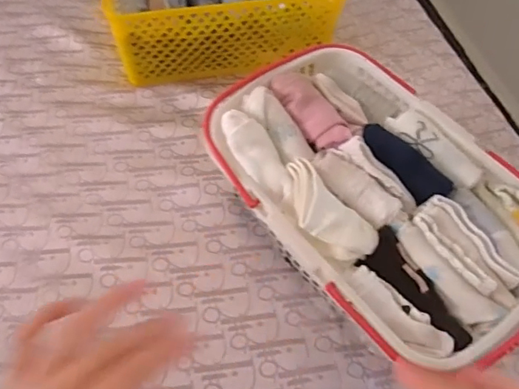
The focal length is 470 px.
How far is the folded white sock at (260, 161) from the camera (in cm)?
39.8
